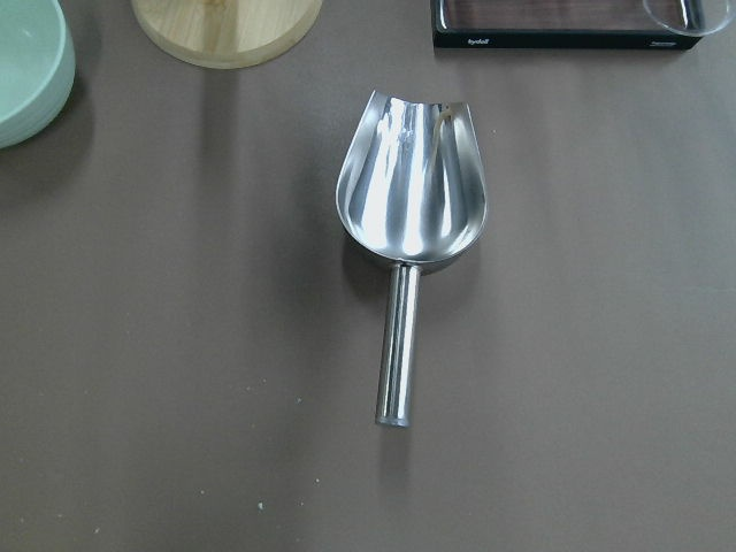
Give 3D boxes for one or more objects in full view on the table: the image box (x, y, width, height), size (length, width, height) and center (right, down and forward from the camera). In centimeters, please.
metal scoop: [336, 92, 150, 335]; [21.9, 9.0, 5.4]; [2.4, -2.0, 33.7] cm

